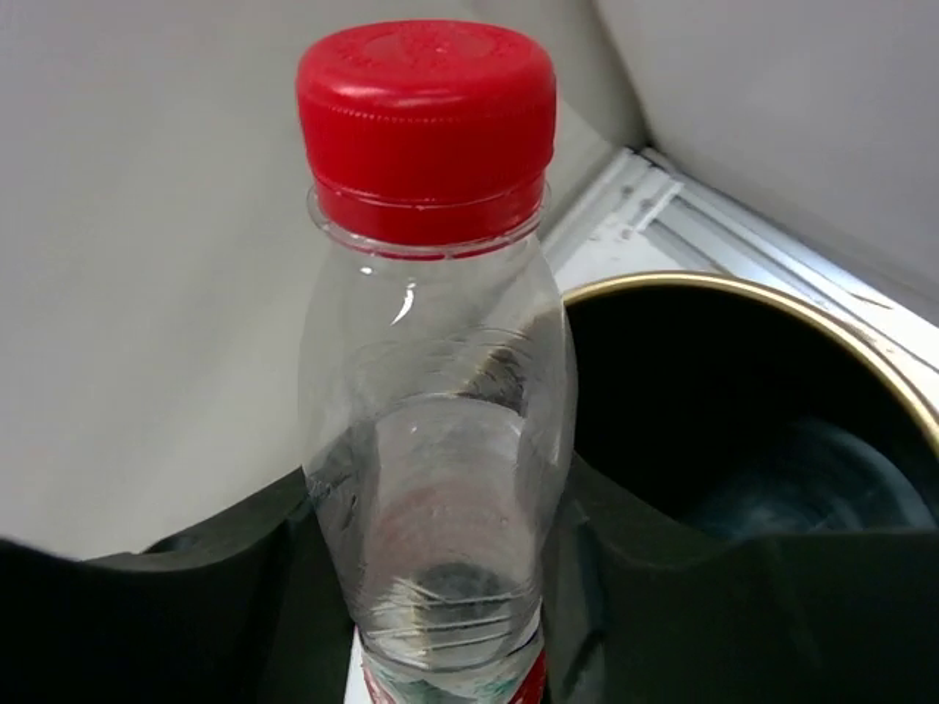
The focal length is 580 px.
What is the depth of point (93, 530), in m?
0.62
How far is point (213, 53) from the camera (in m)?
0.39
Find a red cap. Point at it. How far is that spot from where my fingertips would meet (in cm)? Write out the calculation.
Where the fingertips would meet: pixel (451, 431), depth ~ 14.9 cm
Red cap: pixel (429, 113), depth ~ 6.8 cm
Forward = object depth - fingertip depth = 6.8 - 14.9 = -8.1 cm
Right of the fingertips ~ 0.0 cm
Down from the fingertips ~ -4.8 cm
Straight-line distance = sqrt(forward**2 + right**2 + down**2) = sqrt((-8.1)**2 + 0.0**2 + (-4.8)**2) = 9.4 cm
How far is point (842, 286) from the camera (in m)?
0.45
